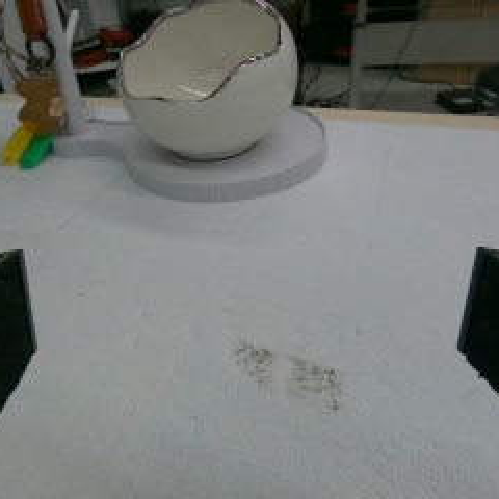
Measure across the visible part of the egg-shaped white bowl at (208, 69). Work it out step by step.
Real size: about 12.9 cm
Edge pixels: (119, 80), (296, 80)
Size in pixels = 296 - 119 = 177 px
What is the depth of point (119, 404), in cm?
19.7
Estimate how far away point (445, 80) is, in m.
2.17
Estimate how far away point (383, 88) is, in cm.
223.3
